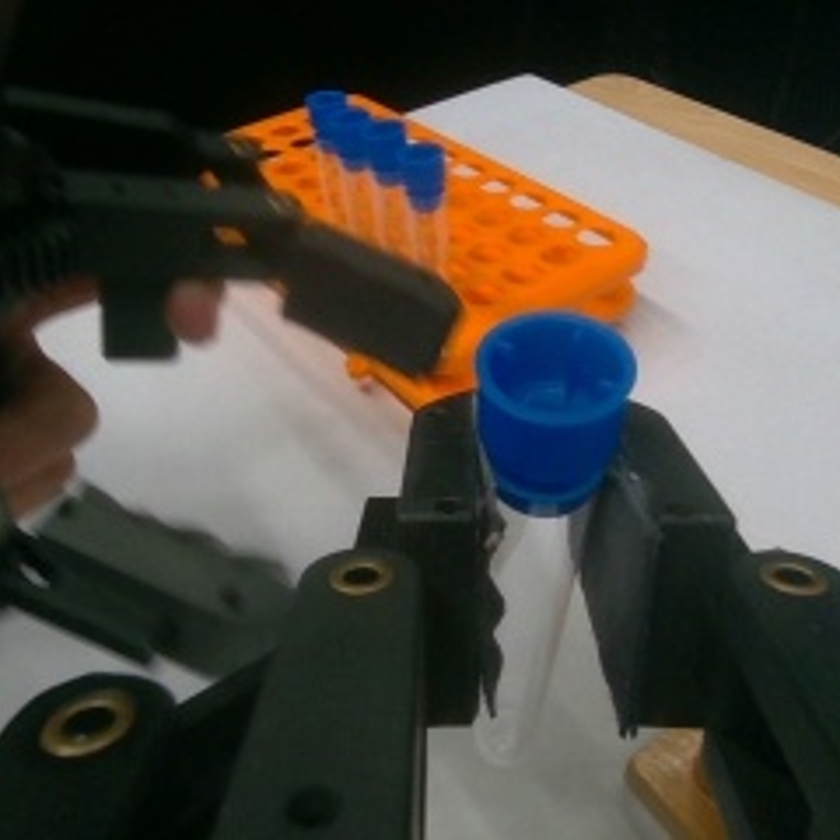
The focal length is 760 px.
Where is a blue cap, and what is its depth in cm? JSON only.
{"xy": [554, 358], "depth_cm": 7.2}
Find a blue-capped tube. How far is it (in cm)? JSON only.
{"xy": [425, 159], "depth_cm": 25.5}
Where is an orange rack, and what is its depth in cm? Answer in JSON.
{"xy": [544, 253], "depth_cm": 33.3}
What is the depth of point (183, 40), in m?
1.08
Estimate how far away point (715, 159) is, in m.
0.49
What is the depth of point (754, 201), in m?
0.45
